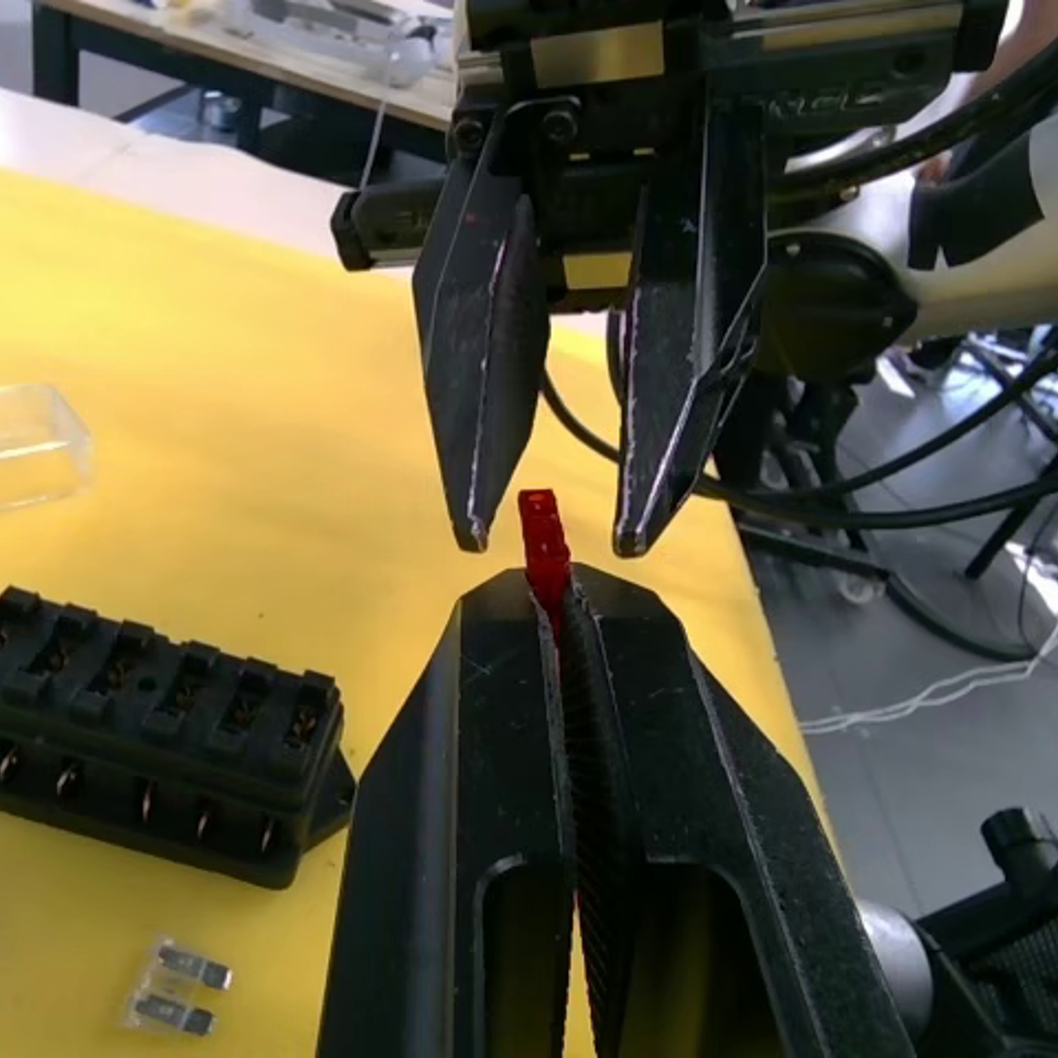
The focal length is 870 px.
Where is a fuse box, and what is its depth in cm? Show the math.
Location: (131, 730)
Edge pixels: (110, 841), (167, 638)
Size in pixels = √((167 − 110)² + (841 − 638)²) = 211 px
Real size ≈ 5.0 cm
Distance from the camera = focal length × real size ÷ size in pixels = 870 × 5.0 ÷ 211 = 20.6 cm
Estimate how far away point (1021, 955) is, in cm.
57.3
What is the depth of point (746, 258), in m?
0.112
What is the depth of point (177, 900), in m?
0.205
